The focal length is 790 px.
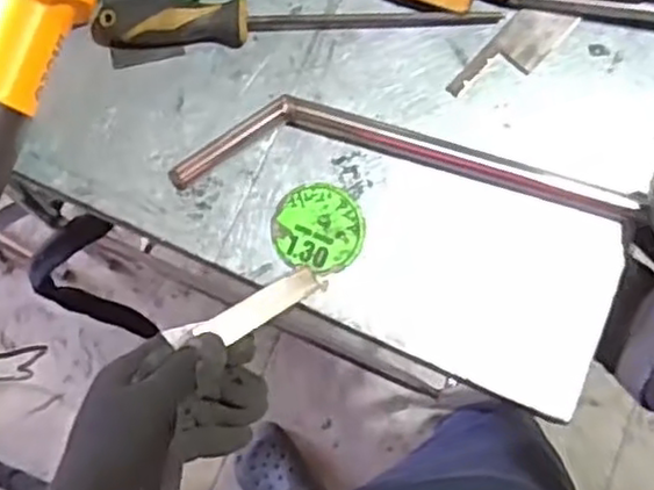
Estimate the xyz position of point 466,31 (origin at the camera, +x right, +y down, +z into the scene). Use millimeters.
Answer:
(106, -166, 612)

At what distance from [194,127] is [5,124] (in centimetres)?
13.7

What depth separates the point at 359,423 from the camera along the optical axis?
1446 millimetres

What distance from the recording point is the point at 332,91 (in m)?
0.601

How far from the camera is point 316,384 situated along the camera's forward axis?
1.450 meters

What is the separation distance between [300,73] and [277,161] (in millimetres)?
72

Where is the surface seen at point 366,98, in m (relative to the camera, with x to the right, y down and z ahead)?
(0.029, -0.113, 0.602)

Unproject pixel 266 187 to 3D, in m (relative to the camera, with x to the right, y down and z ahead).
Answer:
(-0.046, -0.044, 0.588)

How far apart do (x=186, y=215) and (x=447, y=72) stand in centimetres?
22.6

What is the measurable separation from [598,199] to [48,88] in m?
0.425

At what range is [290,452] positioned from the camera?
138.3 centimetres

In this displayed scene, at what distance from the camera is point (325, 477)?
4.685 ft

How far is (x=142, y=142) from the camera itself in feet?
1.931

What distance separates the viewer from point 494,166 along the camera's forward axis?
597 mm

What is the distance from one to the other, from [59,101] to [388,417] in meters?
0.989

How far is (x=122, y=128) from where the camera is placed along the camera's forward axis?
591mm

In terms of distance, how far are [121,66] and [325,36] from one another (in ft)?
0.531

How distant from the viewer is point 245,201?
0.586m
